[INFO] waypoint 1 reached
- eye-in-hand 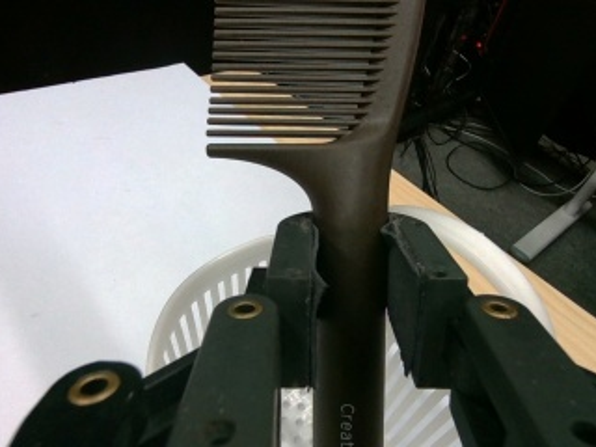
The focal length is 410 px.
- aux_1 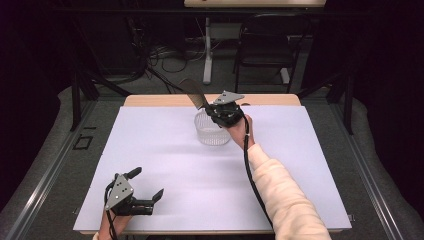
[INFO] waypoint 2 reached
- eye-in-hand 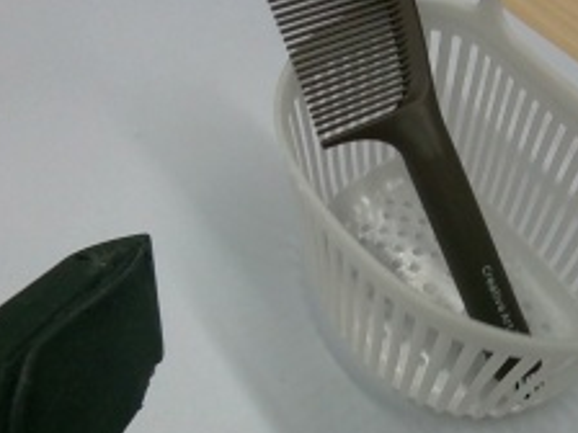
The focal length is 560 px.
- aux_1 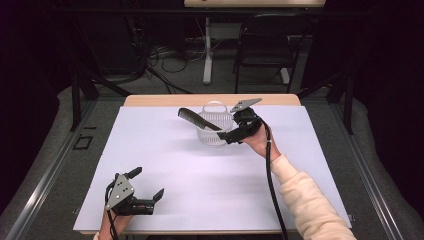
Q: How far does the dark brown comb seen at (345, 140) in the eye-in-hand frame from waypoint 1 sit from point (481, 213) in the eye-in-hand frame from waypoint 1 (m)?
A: 1.490m
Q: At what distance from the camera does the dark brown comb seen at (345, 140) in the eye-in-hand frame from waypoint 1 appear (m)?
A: 0.080m
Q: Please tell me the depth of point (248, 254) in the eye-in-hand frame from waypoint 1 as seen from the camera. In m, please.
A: 0.166m
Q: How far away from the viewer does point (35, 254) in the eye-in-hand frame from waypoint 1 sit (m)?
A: 0.265m
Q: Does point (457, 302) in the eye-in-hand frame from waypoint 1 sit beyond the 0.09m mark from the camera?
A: no
